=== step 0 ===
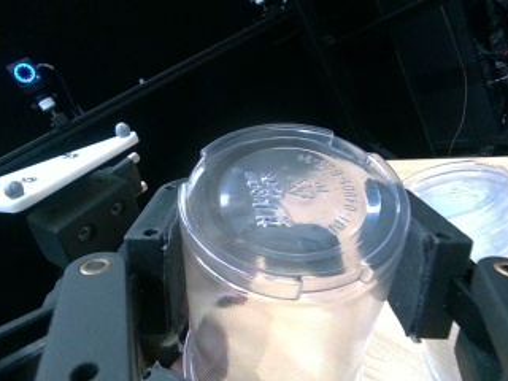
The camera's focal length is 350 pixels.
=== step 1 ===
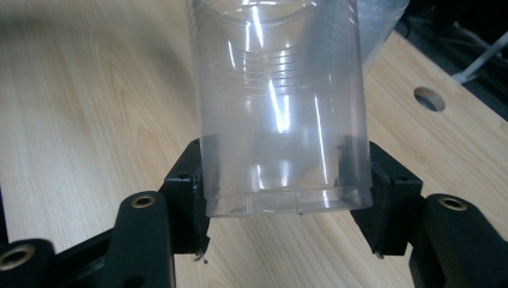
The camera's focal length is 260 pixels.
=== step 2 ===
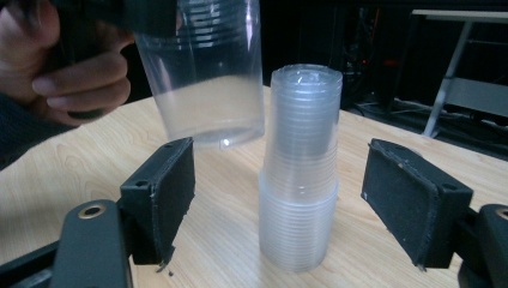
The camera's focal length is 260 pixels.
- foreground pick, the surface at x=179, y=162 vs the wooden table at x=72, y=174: the surface at x=179, y=162
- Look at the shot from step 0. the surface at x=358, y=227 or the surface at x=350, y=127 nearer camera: the surface at x=358, y=227
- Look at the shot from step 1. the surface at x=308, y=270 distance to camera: 0.8 feet
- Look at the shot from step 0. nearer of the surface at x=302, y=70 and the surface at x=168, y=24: the surface at x=168, y=24
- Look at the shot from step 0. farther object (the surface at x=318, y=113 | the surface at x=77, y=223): the surface at x=318, y=113
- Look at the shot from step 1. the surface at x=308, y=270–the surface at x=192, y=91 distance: 0.8 feet
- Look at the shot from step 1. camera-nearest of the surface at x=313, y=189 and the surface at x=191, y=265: the surface at x=313, y=189
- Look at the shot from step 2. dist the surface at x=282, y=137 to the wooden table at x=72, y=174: 1.2 feet
